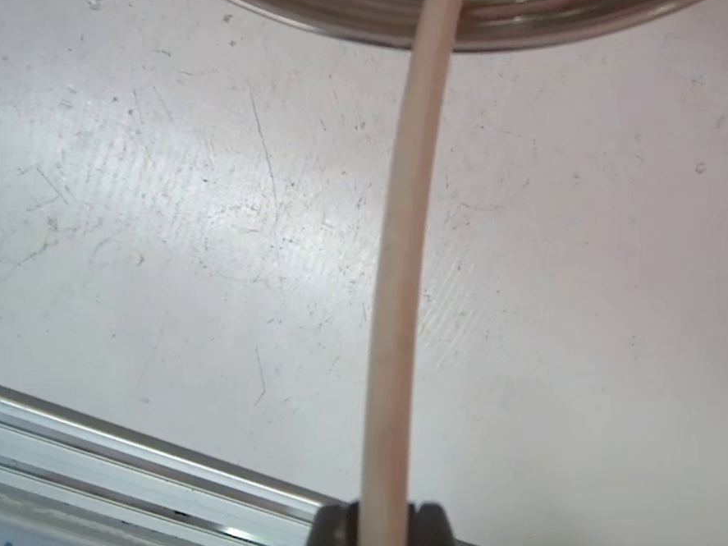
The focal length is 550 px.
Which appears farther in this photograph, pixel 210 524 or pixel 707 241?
pixel 210 524

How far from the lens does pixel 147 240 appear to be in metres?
0.275

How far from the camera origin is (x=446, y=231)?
26.7 centimetres

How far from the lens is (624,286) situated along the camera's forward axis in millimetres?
275

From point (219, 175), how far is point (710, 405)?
0.943 ft

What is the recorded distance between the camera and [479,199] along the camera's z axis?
25.9cm

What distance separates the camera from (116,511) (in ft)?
1.161

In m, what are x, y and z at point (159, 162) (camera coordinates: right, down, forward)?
(-0.094, -0.049, 0.258)

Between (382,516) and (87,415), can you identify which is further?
(87,415)

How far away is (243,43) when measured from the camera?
233 mm

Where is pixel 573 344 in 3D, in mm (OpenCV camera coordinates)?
(112, 34, 291)

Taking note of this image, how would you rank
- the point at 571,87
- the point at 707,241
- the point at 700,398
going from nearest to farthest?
the point at 571,87 → the point at 707,241 → the point at 700,398

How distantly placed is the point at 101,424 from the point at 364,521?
0.948 ft

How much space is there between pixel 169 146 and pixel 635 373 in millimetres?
262

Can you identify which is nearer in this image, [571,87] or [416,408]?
[571,87]

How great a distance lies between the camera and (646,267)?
0.270m

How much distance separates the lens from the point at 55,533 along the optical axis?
1.187ft

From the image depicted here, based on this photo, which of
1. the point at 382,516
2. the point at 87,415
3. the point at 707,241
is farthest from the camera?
the point at 87,415

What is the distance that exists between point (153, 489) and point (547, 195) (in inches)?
10.81

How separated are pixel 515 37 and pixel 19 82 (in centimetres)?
22.6

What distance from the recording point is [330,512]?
0.289 feet

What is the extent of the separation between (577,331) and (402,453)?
0.231 meters

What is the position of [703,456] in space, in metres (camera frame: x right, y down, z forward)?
(0.198, 0.098, 0.320)
